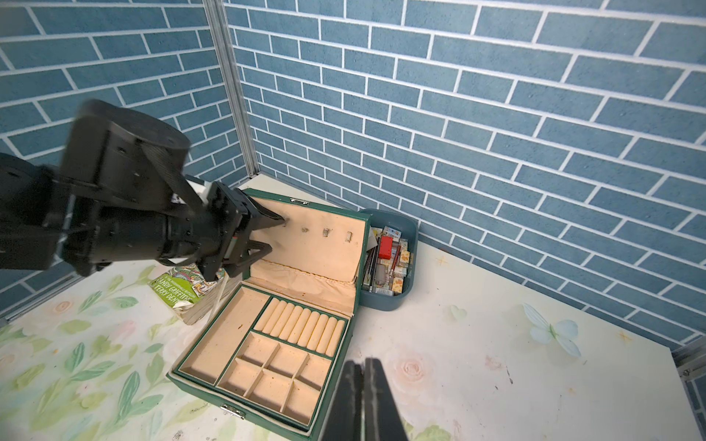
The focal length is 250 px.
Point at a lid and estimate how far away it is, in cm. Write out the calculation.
Position in the image: (310, 268)
Opposite edges: (290, 297), (311, 202)
Apparent size = sqrt((311 - 290)**2 + (297 - 202)**2) = 97 px
True size ~ 17.9 cm
Distance = focal length * true size / apparent size = 250 * 17.9 / 97 = 46.1 cm
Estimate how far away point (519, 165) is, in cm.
48.1
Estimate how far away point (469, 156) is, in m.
0.519
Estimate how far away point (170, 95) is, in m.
0.625
